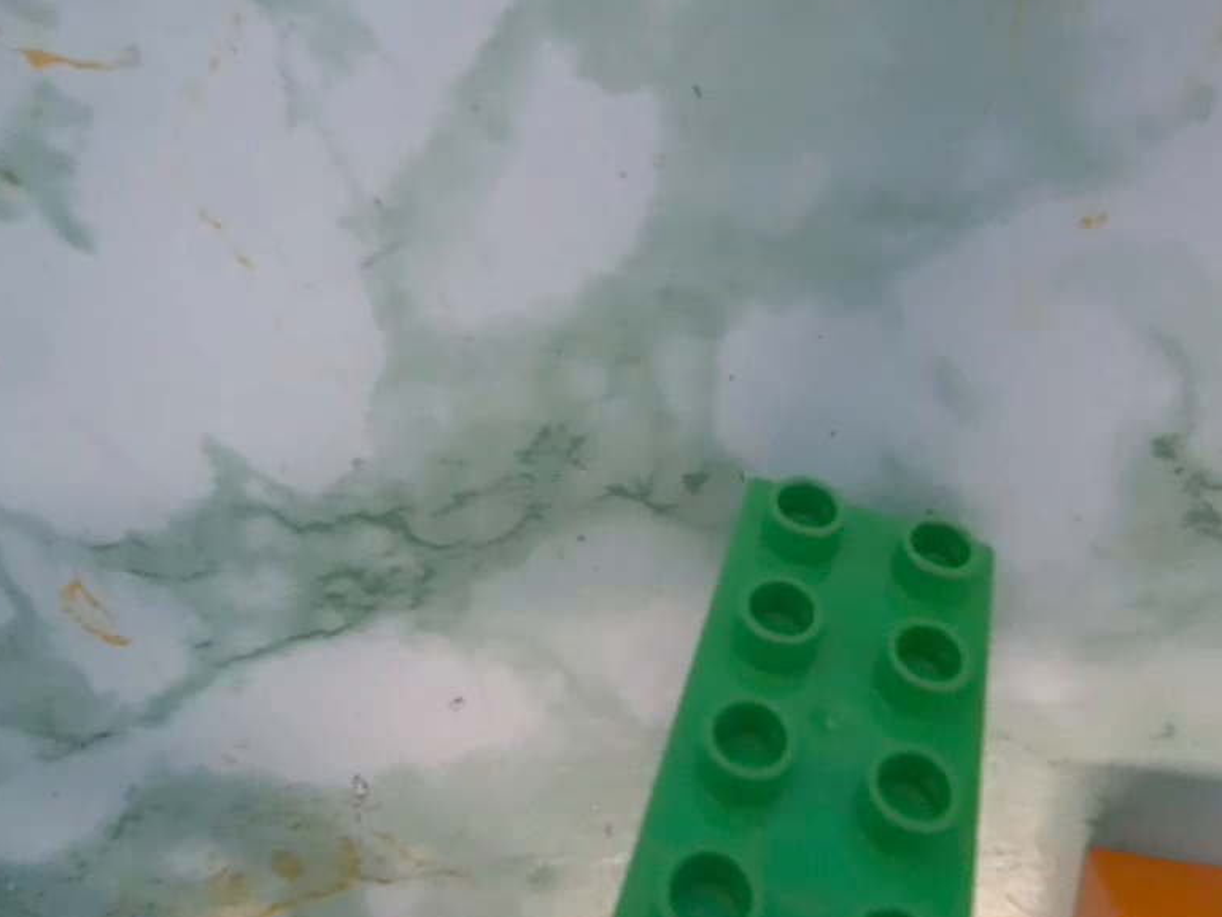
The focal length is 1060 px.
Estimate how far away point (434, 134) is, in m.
0.141
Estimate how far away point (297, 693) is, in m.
0.158
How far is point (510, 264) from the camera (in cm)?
14.3
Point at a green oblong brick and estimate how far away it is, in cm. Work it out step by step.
Location: (820, 808)
Opposite edges: (656, 774), (973, 866)
Apparent size = sqrt((973 - 656)^2 + (866 - 774)^2) = 330 px
Real size: about 3.0 cm
Depth = focal length * real size / apparent size = 1060 * 3.0 / 330 = 9.6 cm
